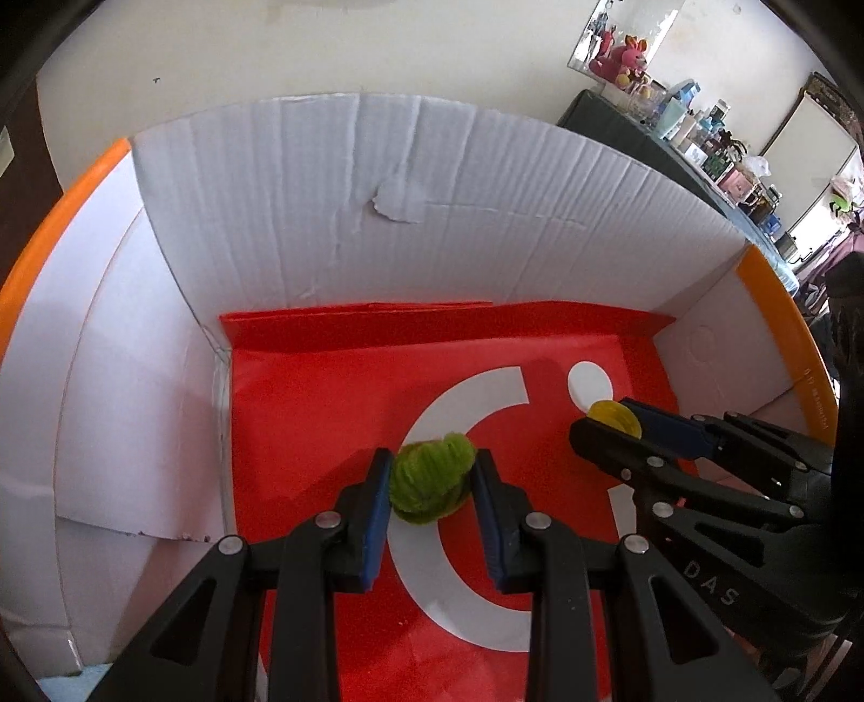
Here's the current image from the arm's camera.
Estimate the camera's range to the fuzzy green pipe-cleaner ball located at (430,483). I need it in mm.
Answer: The camera is 100 millimeters from the fuzzy green pipe-cleaner ball located at (430,483).
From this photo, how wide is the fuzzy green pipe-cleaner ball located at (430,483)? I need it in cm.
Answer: 3 centimeters or so.
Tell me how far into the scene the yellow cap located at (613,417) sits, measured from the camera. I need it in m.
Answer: I'd say 0.15 meters.
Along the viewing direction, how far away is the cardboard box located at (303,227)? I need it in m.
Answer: About 0.09 meters from the camera.
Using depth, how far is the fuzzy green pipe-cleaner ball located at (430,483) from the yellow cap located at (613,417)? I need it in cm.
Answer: I get 10 centimeters.
